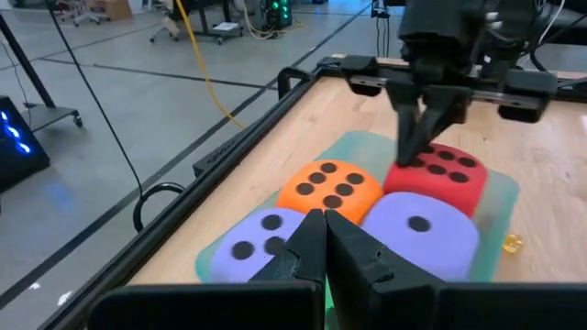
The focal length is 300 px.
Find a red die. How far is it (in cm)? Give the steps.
Position in the image: (445, 175)
Endpoints: (393, 163), (482, 188)
Span in the image = √((482 − 393)² + (188 − 163)²) = 92 px
Actual span ≈ 8.6 cm
Distance = focal length × actual span / span in the image = 300 × 8.6 / 92 = 28.0 cm
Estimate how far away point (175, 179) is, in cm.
173.7
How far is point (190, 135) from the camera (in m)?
2.134
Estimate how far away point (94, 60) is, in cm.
369.5
